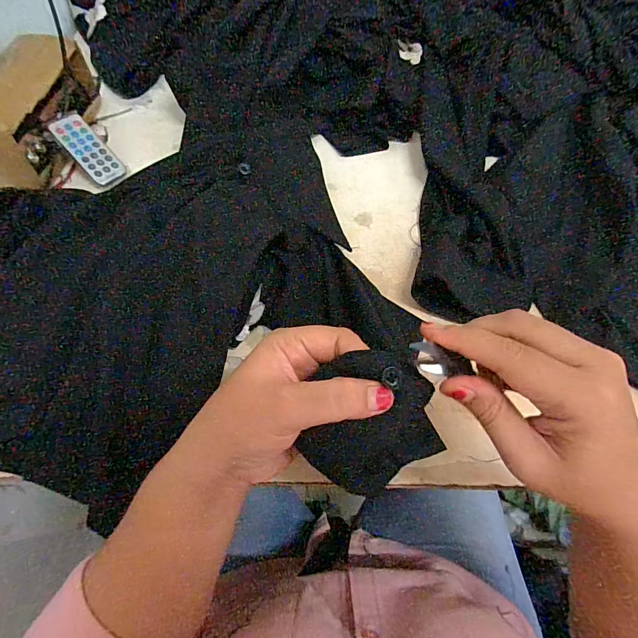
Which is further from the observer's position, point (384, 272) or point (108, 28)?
point (108, 28)

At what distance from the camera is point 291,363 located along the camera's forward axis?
217 millimetres

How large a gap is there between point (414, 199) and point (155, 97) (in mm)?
382

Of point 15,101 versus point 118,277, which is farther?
point 15,101

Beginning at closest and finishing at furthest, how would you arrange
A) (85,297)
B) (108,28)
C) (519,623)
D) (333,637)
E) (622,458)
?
(622,458) < (333,637) < (85,297) < (519,623) < (108,28)

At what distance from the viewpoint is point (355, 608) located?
0.297 meters

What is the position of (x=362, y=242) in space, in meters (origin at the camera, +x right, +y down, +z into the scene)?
(0.048, -0.083, 0.429)

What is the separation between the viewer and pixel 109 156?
0.461 metres

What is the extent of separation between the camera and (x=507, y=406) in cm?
19.3

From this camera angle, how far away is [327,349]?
0.711ft

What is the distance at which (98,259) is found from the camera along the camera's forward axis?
0.365m

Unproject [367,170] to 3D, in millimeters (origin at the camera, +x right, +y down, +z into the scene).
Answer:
(59, -180, 478)

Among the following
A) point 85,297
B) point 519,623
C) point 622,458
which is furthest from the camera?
point 519,623

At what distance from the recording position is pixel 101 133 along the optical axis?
49.7 cm

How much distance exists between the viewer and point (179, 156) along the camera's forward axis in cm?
42.3

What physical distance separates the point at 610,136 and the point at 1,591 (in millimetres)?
931

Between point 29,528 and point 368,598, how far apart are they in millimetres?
495

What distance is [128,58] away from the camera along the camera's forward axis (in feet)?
1.849

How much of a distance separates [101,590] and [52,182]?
0.425 m

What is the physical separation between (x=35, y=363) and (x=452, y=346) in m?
0.321

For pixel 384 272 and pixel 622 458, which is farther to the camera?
pixel 384 272

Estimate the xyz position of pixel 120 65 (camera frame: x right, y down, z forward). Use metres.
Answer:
(-0.283, -0.362, 0.563)

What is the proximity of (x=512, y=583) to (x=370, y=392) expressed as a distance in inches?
15.69
